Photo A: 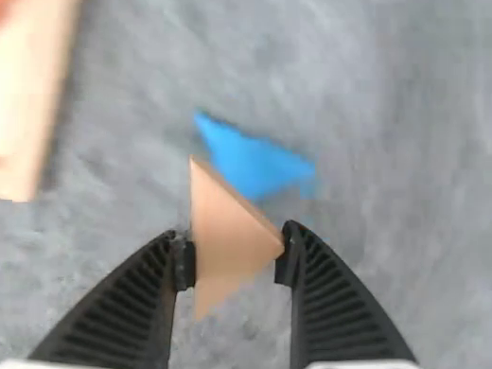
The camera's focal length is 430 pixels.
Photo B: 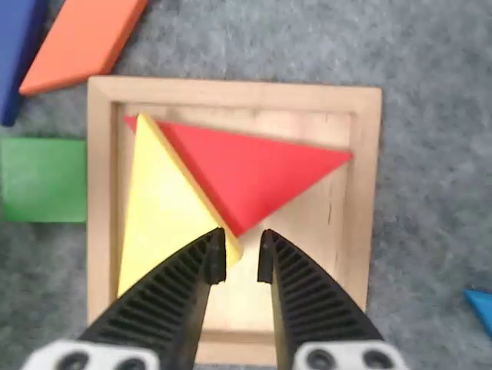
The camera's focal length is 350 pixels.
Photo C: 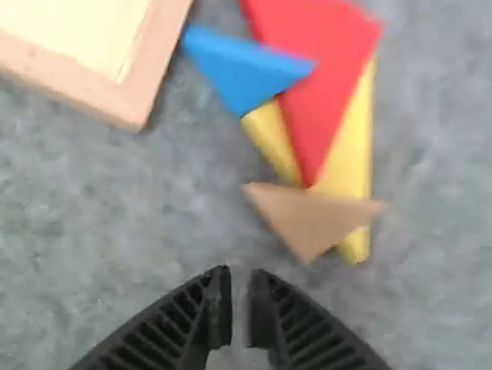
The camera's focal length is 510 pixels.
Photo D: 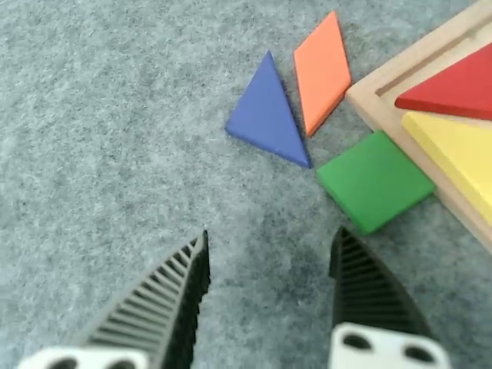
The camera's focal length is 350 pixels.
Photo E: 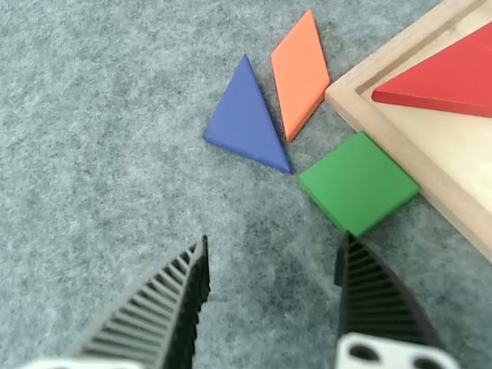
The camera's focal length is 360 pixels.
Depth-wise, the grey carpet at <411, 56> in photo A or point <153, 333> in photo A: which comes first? point <153, 333> in photo A
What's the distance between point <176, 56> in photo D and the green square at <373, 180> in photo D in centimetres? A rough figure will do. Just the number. 13
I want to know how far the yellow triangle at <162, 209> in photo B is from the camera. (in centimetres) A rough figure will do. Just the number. 14
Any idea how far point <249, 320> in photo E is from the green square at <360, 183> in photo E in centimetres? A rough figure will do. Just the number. 7
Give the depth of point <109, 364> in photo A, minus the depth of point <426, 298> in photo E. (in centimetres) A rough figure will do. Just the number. -6
